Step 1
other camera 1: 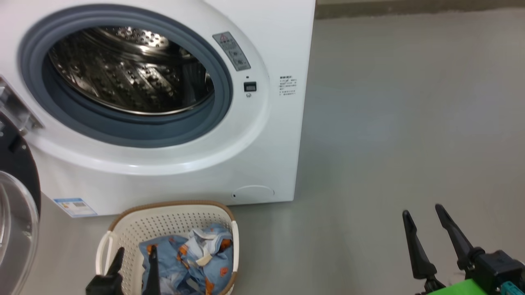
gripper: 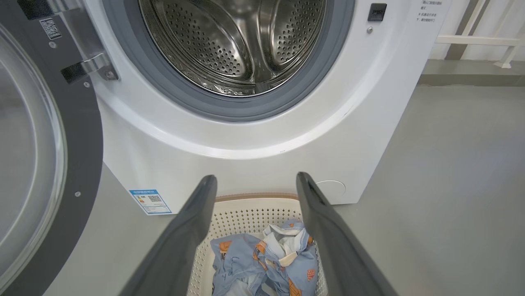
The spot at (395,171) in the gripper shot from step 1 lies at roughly 63.3 cm from the camera.
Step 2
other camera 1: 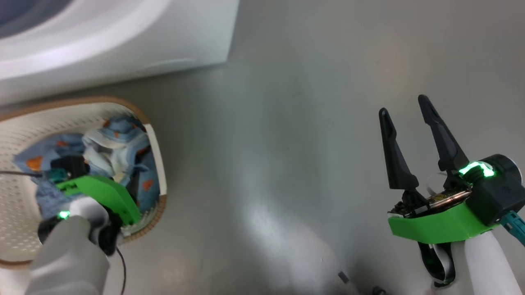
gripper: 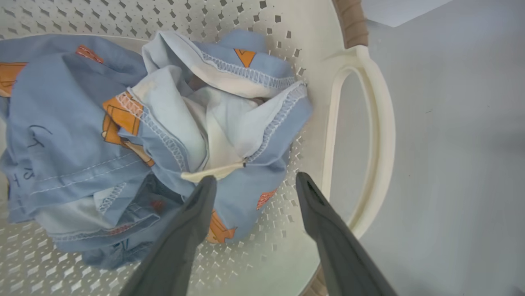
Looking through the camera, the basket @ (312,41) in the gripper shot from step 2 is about 11.1 cm away.
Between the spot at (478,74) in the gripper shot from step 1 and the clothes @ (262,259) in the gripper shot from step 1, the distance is 151.1 cm.
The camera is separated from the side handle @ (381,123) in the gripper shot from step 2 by 8.4 cm.
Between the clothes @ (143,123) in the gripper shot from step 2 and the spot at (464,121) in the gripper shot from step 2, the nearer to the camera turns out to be the clothes @ (143,123) in the gripper shot from step 2.
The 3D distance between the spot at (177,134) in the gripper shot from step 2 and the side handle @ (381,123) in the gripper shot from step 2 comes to 10.3 cm.
